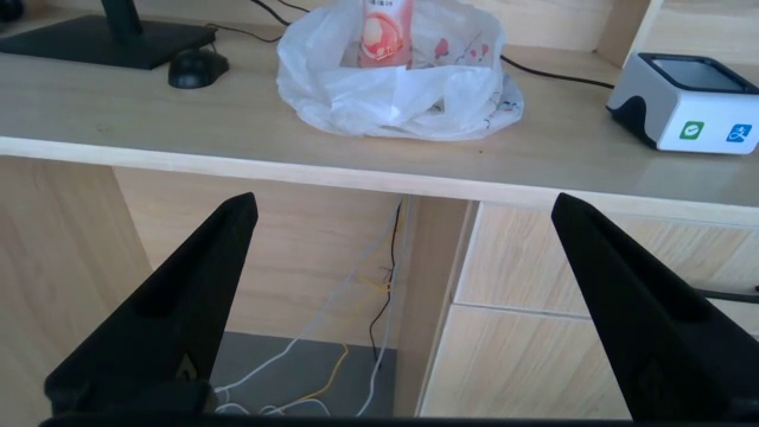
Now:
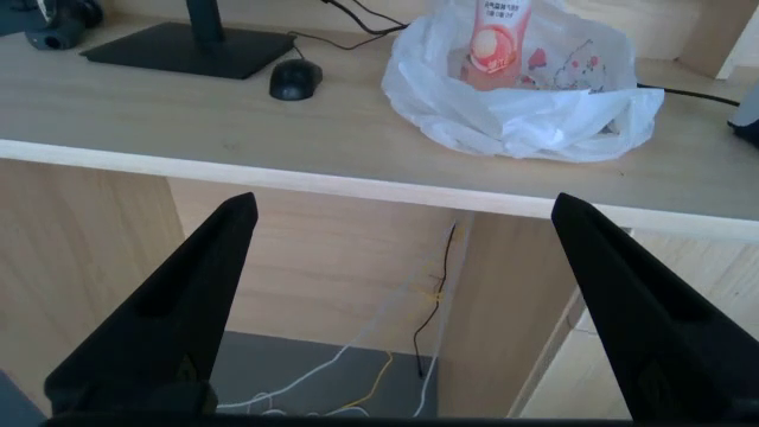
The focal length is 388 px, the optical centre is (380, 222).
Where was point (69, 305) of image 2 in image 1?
[3, 299]
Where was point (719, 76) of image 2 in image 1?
[623, 66]
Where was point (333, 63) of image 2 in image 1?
[248, 54]
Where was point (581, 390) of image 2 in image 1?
[476, 365]
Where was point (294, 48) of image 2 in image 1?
[214, 40]
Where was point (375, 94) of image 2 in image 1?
[275, 82]
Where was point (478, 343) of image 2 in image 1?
[411, 329]
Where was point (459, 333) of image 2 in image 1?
[403, 322]
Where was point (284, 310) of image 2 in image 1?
[241, 304]
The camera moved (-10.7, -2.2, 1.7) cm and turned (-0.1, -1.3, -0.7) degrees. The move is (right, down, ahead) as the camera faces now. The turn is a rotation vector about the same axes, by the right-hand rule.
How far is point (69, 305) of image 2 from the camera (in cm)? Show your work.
Same point in image 1: (3, 299)
Lens distortion: small
With the camera's turn undone = (3, 299) rotated by (0.1, 1.3, 0.7) degrees = (19, 292)
Disparity in x = 19 − 69 = -50 px
Pixels from centre = 19 − 380 = -361 px
Depth = (focal length × move right − pixels from centre × move ahead) / disparity = (388 × (-10.7) − (-361) × 1.7) / (-50) = (-4151.6 − (-613.7)) / (-50) = -3537.9 / (-50) = 70.8 cm
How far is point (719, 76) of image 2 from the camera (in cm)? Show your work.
Same point in image 1: (623, 66)
Lens distortion: small
With the camera's turn undone = (623, 66) rotated by (0.1, 1.3, 0.7) degrees = (638, 66)
Disparity in x = 638 − 719 = -81 px
Pixels from centre = 638 − 380 = 258 px
Depth = (focal length × move right − pixels from centre × move ahead) / disparity = (388 × (-10.7) − 258 × 1.7) / (-81) = (-4151.6 − 438.6) / (-81) = -4590.2 / (-81) = 56.7 cm
